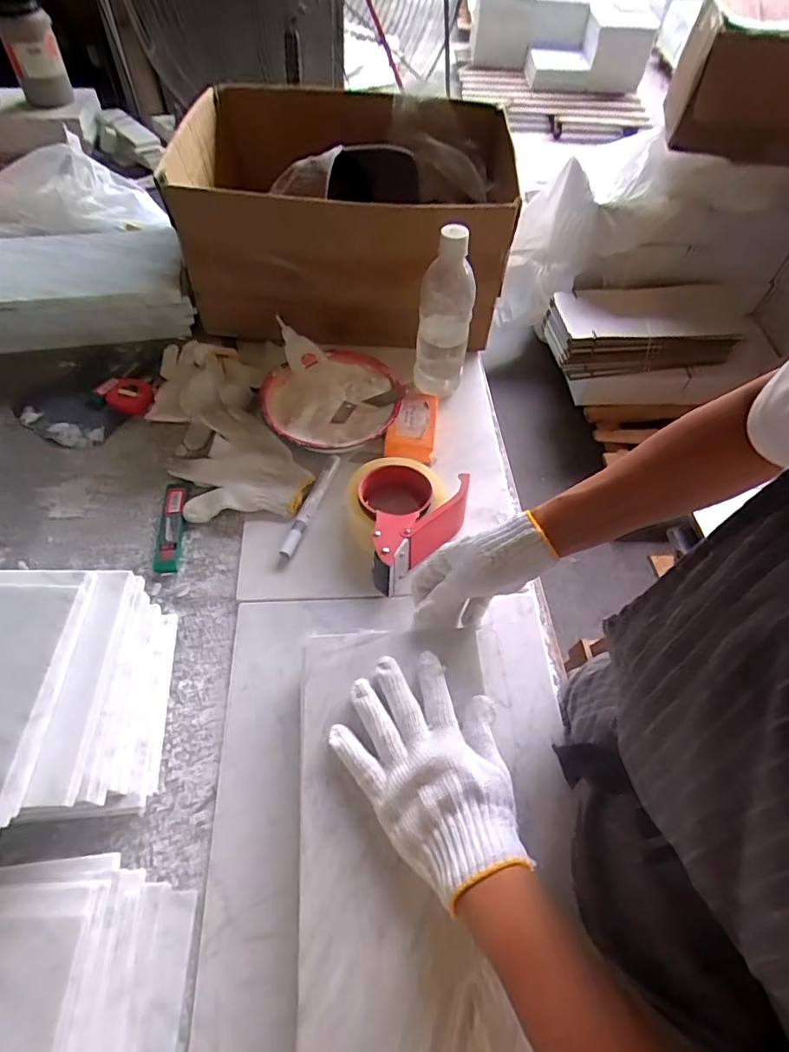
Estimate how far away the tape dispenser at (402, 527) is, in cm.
57.9
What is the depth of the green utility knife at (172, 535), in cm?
60.1
